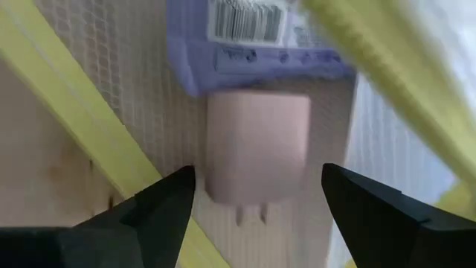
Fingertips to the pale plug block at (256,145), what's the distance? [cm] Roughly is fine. ~2 centimeters
